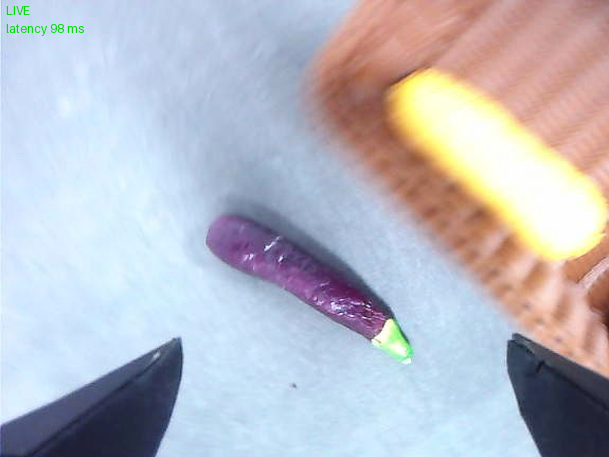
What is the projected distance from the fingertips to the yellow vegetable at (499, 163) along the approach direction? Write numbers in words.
sixteen centimetres
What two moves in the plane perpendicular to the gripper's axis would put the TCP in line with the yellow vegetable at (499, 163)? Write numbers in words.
nine centimetres to the right; three centimetres up
